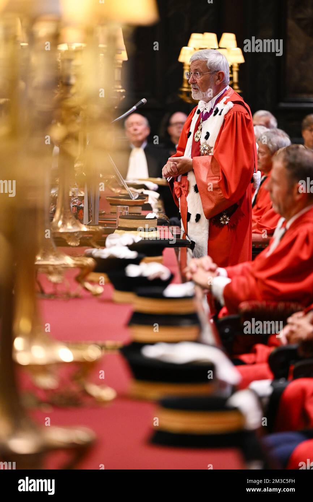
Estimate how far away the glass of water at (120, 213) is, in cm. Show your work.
Opposite edges: (118, 205), (117, 227)
Real span parallel to the image plane ≈ 14.8 cm
Span in the image = √((118 - 117)² + (227 - 205)²) = 22 px
Focal length ≈ 1330 px
Depth = focal length × real span / span in the image = 1330 × 14.8 / 22 = 894.7 cm
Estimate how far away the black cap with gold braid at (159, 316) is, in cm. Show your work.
Opposite edges: (126, 323), (200, 323)
Real span parallel to the image plane ≈ 20.4 cm
Span in the image = 200 - 126 = 74 px
Depth = focal length × real span / span in the image = 1330 × 20.4 / 74 = 366.6 cm
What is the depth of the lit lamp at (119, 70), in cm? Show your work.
Opposite edges: (121, 28), (119, 103)
Real span parallel to the image plane ≈ 35.1 cm
Span in the image = √((121 - 119)² + (103 - 28)²) = 75 px
Depth = focal length × real span / span in the image = 1330 × 35.1 / 75 = 622.4 cm
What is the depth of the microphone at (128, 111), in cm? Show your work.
Opposite edges: (114, 122), (146, 99)
Real span parallel to the image plane ≈ 26.3 cm
Span in the image = √((146 - 114)² + (122 - 99)²) = 39 px
Depth = focal length × real span / span in the image = 1330 × 26.3 / 39 = 896.9 cm
